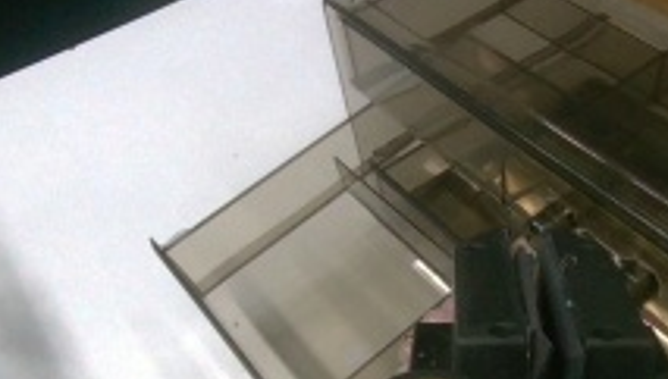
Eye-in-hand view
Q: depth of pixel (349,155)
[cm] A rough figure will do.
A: 25
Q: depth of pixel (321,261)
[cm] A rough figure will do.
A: 28
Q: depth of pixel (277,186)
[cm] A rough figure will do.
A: 24
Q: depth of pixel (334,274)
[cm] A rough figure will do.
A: 28
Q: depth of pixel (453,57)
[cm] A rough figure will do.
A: 19
